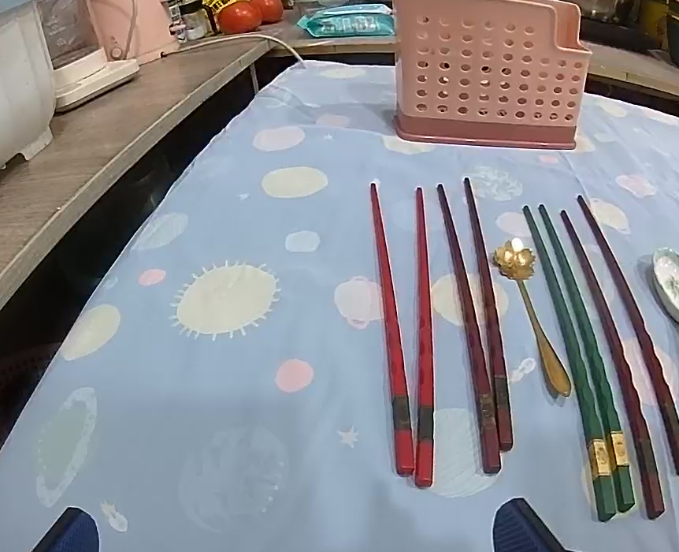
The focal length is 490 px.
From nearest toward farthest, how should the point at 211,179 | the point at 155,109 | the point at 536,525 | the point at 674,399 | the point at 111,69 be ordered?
1. the point at 536,525
2. the point at 674,399
3. the point at 211,179
4. the point at 155,109
5. the point at 111,69

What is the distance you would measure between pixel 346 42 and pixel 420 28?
15.57 inches

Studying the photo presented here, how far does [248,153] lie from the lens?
0.437m

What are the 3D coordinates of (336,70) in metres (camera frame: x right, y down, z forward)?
(0.002, -0.288, 0.635)

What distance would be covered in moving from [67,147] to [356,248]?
327mm

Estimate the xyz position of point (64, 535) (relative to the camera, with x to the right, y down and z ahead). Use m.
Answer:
(-0.057, 0.052, 0.078)

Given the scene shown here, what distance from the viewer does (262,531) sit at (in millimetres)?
180

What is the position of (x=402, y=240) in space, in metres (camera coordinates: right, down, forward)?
(0.042, -0.024, 0.325)

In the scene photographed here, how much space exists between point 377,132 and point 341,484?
0.343m

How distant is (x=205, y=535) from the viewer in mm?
179

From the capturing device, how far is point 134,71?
1.949ft

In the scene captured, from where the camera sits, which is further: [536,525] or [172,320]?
[172,320]

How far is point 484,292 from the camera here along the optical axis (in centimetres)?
28.1

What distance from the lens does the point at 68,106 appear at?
1.754 feet

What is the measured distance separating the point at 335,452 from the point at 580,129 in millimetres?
462

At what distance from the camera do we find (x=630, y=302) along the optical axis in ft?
0.884

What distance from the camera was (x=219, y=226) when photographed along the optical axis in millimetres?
351

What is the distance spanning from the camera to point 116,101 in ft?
1.731

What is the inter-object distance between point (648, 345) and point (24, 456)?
36.3 centimetres

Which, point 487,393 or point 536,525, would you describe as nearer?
point 536,525

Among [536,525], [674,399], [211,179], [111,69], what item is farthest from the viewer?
[111,69]

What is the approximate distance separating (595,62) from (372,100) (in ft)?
1.430

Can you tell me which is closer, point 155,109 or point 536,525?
point 536,525
